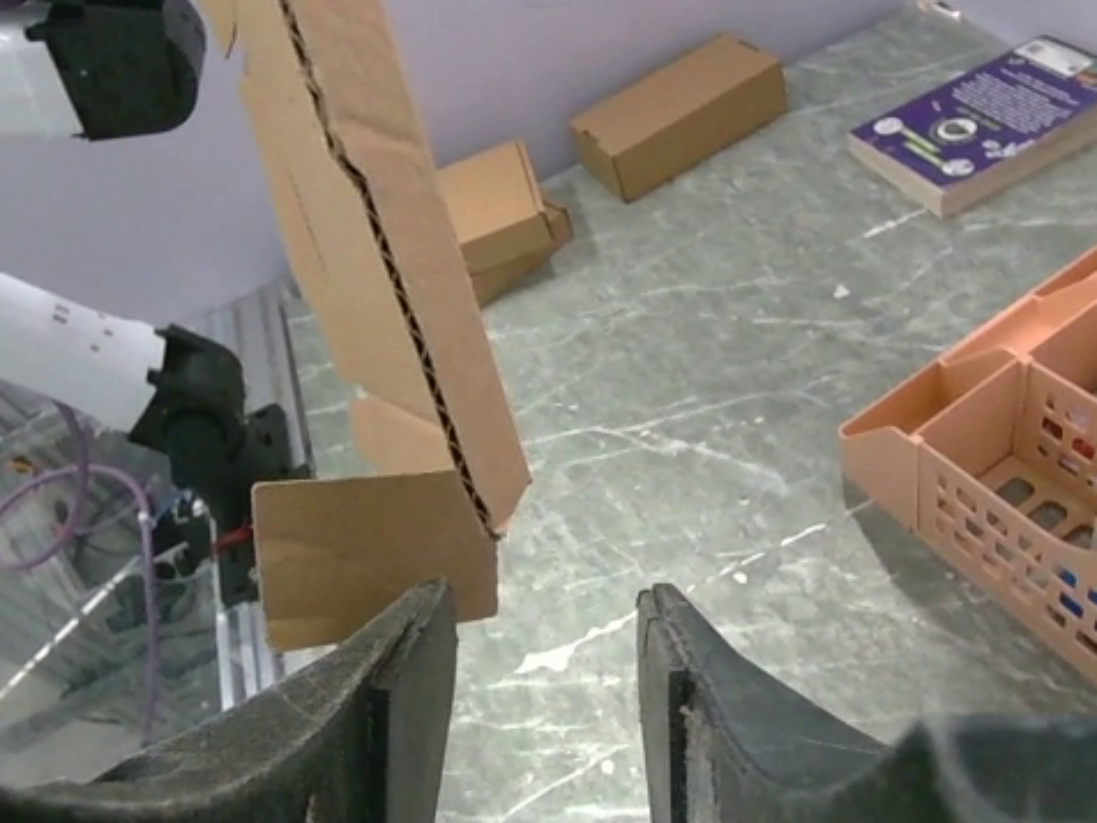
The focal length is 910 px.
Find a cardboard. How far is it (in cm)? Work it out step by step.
Location: (699, 104)
Edge pixels: (587, 168), (778, 60)
Span in the image = sqrt((778 - 587)**2 + (168 - 60)**2) = 219 px
True span ~ 19.7 cm
Distance = focal length * true span / span in the image = 910 * 19.7 / 219 = 81.9 cm
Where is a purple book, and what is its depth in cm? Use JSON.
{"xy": [1003, 121], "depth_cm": 72.5}
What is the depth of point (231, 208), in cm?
86.8
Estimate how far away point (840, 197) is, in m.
0.758
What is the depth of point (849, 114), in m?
0.827
